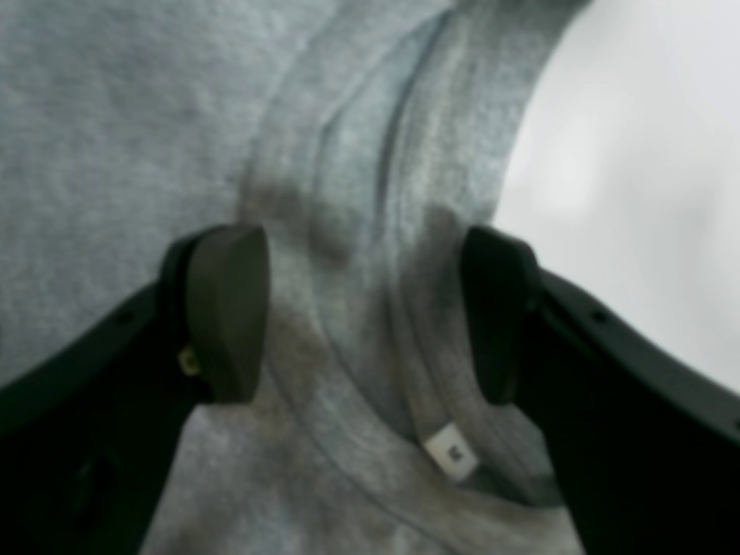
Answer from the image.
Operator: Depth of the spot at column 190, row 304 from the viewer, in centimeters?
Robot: 10.4 centimeters
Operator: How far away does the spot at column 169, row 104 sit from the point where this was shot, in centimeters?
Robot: 15.2 centimeters
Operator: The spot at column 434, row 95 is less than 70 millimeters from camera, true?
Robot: no
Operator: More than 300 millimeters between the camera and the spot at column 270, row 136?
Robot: no
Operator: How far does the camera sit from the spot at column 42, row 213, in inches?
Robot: 6.1 inches
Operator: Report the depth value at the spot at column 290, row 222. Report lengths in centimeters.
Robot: 14.9 centimeters
